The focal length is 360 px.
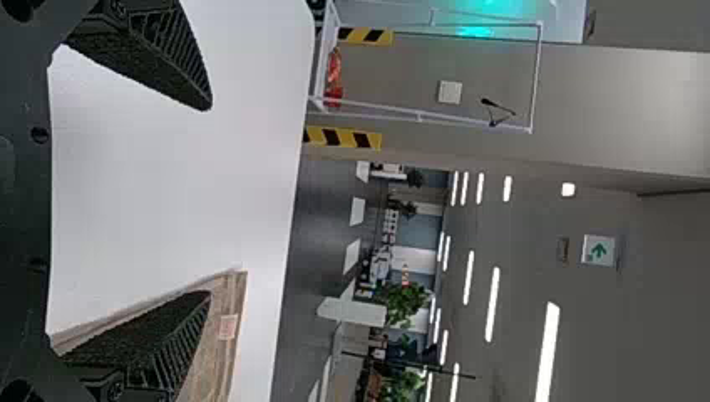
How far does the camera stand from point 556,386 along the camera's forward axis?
3.598 metres

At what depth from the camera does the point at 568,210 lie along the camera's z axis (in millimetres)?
3860

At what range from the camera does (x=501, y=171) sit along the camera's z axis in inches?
101.17

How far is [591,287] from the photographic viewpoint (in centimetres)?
318.5

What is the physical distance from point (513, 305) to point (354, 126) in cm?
439.1

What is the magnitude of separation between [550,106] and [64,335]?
2.288 meters

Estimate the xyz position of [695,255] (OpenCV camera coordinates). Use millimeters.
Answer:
(2006, 330, 2116)

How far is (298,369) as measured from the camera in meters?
4.349

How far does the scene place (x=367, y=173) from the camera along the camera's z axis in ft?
27.946

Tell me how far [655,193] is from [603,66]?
3.681ft

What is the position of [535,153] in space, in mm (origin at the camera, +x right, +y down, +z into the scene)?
(1006, -259, 2022)

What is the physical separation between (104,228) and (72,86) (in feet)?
0.311

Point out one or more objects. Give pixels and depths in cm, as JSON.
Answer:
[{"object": "towel", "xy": [223, 359], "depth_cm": 42.5}]

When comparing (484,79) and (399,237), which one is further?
(399,237)

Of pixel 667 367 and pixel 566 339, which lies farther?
pixel 566 339

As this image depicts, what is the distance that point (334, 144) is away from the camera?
2.241 m

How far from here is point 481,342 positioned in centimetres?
683.2

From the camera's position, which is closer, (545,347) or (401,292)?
(545,347)
